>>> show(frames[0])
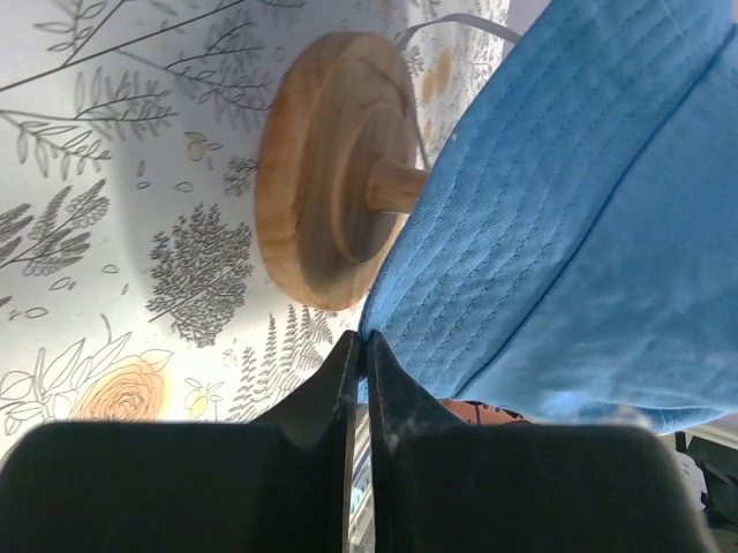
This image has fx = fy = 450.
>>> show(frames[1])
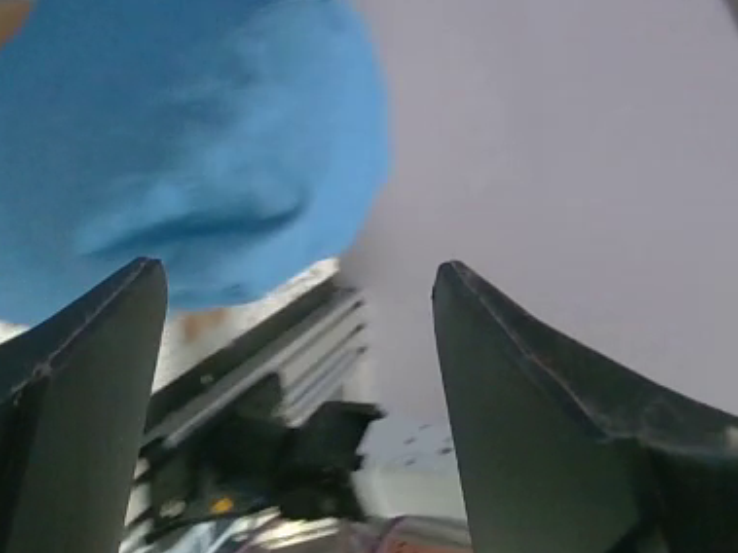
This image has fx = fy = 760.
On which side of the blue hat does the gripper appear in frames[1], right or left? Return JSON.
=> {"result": "right"}
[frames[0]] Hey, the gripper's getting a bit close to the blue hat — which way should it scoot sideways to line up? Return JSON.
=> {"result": "right"}
